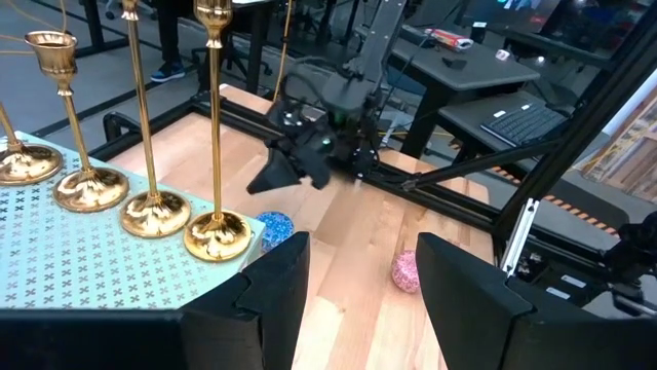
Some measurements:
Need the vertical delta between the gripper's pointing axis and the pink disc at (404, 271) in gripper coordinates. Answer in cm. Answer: Around 24.8 cm down, I think.
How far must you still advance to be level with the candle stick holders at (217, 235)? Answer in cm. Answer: 20.1 cm forward.
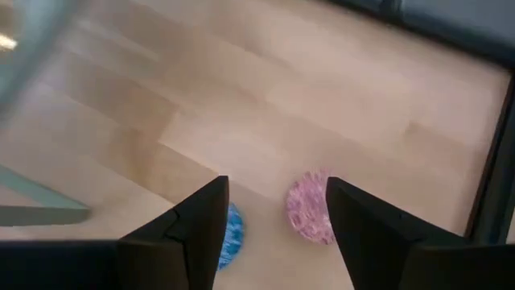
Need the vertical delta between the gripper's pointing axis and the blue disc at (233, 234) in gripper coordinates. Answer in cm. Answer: Around 9.8 cm down, I think.
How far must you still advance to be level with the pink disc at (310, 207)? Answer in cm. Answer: 12.7 cm forward.
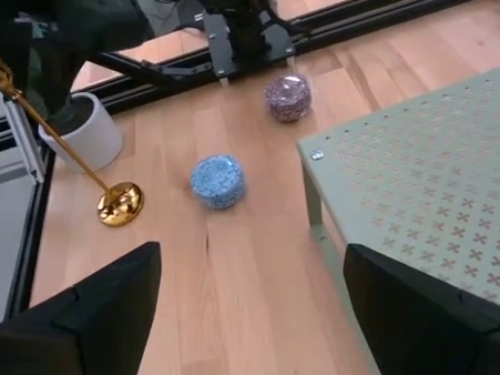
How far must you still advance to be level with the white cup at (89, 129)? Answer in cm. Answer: 39.2 cm forward.
